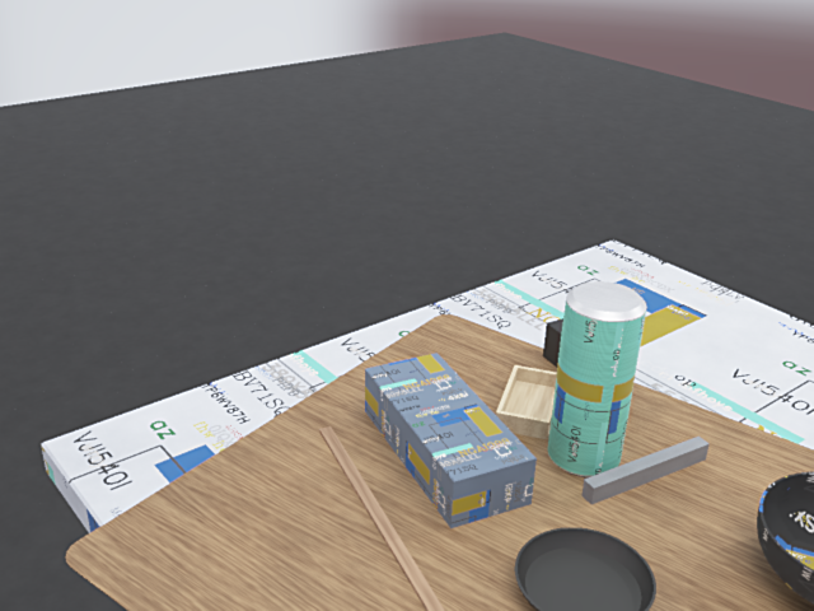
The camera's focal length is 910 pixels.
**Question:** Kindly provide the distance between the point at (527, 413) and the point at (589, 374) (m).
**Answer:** Approx. 0.117 m

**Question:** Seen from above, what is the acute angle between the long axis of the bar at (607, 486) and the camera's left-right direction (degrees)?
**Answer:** Approx. 30°

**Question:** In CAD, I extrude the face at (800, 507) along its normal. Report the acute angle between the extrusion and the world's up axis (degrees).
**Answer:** Approx. 58°

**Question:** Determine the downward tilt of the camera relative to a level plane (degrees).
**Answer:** Approx. 28°

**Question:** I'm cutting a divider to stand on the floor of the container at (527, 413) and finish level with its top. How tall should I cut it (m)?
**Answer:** Approx. 0.013 m

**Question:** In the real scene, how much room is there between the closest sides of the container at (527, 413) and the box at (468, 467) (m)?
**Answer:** Approx. 0.021 m

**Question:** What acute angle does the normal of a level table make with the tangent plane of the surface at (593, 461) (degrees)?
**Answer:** Approx. 0°

